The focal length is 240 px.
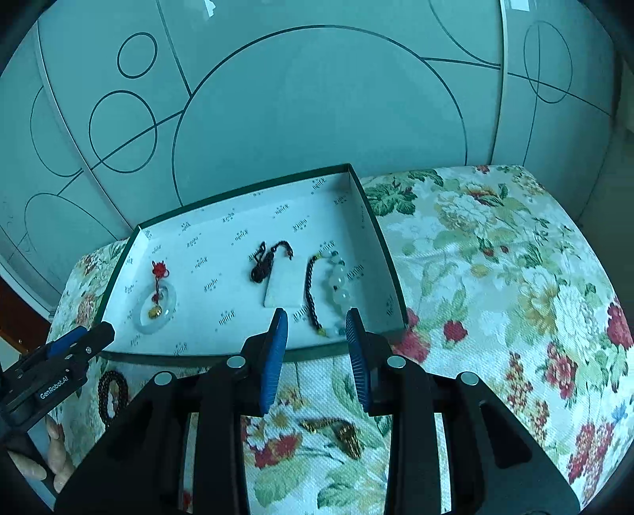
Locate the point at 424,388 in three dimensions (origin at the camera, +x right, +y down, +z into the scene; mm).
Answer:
(33, 41, 62)

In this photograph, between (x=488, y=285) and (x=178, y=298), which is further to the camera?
(x=178, y=298)

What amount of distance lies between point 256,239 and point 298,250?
57 mm

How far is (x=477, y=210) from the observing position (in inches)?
9.57

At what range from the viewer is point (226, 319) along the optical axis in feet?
0.69

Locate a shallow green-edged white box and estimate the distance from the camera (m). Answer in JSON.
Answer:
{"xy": [381, 238], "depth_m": 0.199}

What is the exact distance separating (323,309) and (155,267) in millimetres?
213

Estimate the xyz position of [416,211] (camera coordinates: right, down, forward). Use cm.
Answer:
(11.2, -5.0, 25.7)

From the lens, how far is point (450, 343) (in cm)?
16.0

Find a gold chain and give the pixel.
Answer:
[337,432]

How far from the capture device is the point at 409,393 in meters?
0.06

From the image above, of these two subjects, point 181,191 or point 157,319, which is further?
point 181,191

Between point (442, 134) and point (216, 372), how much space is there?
1.308 ft

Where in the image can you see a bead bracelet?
(331, 288)

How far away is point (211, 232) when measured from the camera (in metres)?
0.30

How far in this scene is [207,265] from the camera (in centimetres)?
26.2

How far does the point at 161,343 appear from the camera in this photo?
204 millimetres

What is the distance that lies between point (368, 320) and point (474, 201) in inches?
8.18

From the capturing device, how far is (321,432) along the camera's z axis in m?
0.14
